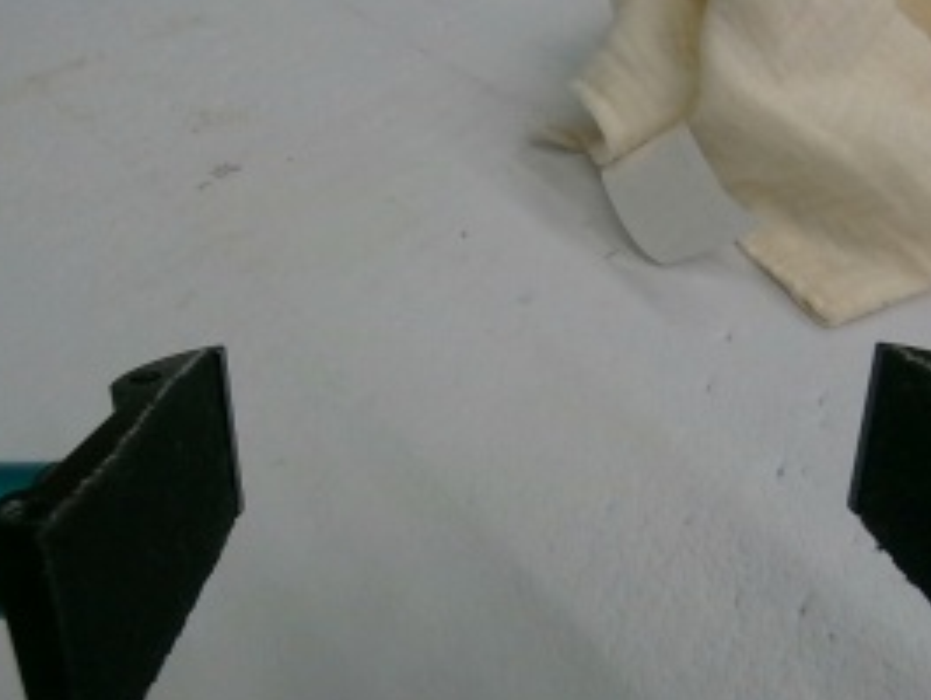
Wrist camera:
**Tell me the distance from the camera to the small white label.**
The small white label sits about 0.214 meters away.

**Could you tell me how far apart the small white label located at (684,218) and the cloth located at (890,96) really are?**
Somewhere around 0.072 meters.

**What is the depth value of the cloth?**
The depth is 0.219 meters.

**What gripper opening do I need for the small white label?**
0.028 meters, roughly.

